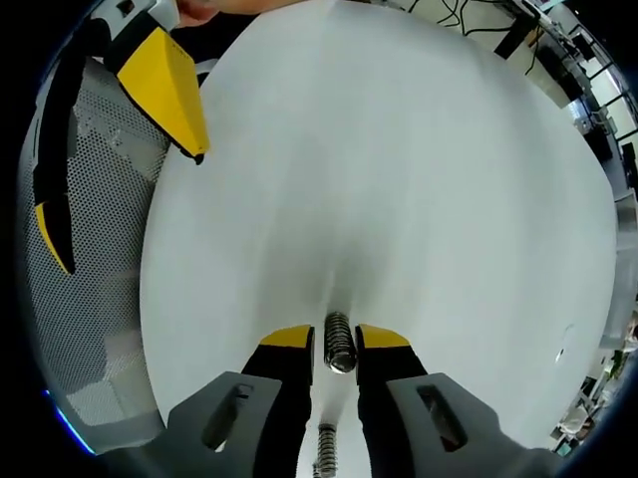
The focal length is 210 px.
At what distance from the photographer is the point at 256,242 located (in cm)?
14.3

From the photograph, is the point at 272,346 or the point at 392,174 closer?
the point at 272,346

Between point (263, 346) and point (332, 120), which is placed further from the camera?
point (332, 120)

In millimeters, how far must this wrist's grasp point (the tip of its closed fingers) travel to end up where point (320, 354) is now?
27

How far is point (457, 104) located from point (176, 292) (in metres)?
0.32

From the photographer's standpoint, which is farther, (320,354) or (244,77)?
(244,77)

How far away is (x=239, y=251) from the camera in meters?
0.14

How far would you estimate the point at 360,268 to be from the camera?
0.14 meters

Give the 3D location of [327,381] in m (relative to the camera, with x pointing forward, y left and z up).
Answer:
(0.134, 0.000, -0.112)

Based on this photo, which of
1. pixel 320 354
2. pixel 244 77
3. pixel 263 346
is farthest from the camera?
pixel 244 77

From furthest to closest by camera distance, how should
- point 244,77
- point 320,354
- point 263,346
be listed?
point 244,77
point 320,354
point 263,346

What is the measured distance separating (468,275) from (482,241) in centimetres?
3.3

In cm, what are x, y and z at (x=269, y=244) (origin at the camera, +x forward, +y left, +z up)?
(14.3, 4.0, -0.6)

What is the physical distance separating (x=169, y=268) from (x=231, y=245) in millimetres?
66

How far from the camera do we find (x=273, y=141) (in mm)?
149

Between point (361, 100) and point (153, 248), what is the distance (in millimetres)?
225

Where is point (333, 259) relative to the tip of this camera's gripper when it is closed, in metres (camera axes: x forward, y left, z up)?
(0.017, 0.000, 0.046)

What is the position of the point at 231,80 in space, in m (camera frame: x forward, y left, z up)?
(0.156, 0.098, 0.159)

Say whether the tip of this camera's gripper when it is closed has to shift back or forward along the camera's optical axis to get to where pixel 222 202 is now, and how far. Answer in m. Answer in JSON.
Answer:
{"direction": "forward", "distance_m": 0.019}

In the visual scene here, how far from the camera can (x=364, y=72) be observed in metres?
0.16

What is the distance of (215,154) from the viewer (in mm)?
148

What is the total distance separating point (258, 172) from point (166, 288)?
0.413ft

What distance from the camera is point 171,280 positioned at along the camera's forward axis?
0.14 meters

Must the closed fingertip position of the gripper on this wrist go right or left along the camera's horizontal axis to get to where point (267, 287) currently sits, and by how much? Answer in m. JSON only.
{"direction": "left", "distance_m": 0.046}

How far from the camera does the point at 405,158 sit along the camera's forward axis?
0.490 feet

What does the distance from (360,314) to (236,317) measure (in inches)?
3.53

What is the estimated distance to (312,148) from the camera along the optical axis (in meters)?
0.15
